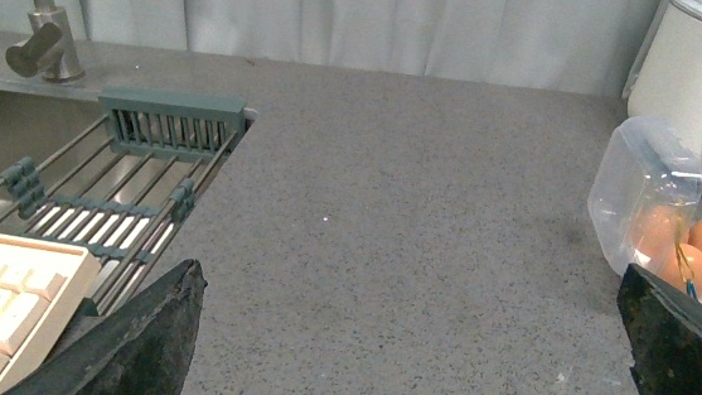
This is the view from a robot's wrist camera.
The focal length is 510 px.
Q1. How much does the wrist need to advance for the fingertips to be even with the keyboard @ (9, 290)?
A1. 0.161 m or so.

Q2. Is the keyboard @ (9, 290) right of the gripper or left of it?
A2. Left.

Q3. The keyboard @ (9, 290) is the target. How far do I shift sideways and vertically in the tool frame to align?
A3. Move the gripper 0.232 m left and 0.148 m down.

